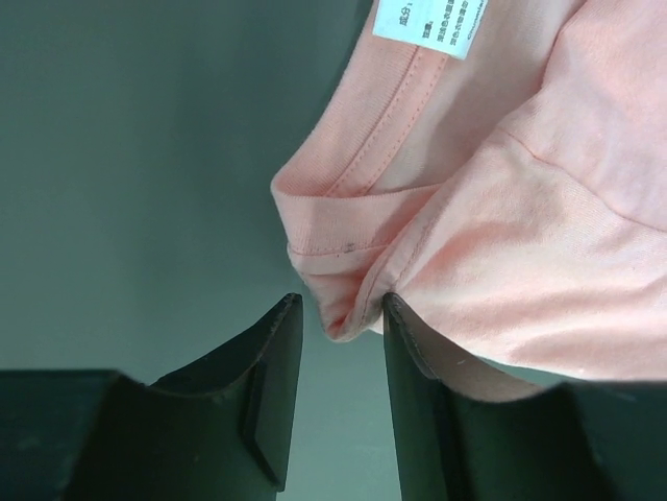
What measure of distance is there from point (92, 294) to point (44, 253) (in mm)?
22

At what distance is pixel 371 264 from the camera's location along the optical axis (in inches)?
5.81

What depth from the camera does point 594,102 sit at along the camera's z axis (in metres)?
0.128

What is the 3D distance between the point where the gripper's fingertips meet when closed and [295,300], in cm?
2.0

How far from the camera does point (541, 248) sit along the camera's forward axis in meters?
0.141

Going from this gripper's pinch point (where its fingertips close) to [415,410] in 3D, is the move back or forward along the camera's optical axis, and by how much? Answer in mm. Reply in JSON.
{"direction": "back", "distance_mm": 70}

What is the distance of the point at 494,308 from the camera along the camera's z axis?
15.4 centimetres

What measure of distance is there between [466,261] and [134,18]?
0.129 m

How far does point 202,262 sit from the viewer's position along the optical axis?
6.03 inches

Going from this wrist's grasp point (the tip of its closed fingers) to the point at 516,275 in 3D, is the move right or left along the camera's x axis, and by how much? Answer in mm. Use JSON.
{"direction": "right", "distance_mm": 63}

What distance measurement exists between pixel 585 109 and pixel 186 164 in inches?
5.19

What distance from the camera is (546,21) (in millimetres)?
119

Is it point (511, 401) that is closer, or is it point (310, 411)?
point (511, 401)

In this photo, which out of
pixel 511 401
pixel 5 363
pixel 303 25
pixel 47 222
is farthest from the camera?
pixel 5 363

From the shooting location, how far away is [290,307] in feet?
0.418

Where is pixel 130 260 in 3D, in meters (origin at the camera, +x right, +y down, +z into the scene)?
(-0.078, 0.003, 0.151)

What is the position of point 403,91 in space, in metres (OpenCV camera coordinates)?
(0.020, -0.050, 0.127)

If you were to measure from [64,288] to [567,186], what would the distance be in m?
0.185

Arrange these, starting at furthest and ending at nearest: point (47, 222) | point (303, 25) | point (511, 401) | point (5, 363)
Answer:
1. point (5, 363)
2. point (47, 222)
3. point (303, 25)
4. point (511, 401)

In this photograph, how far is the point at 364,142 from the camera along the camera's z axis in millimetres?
133

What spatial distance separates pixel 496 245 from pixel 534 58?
60 mm

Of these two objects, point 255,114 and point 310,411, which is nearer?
point 255,114

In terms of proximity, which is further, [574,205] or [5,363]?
[5,363]

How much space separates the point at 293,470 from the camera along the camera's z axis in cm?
20.5

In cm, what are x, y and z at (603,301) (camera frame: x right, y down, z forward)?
(10.3, 1.9, 15.6)

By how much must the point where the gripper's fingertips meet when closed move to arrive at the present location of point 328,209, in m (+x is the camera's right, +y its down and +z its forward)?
(-0.004, -0.033, -0.010)

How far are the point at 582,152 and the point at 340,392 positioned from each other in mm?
135
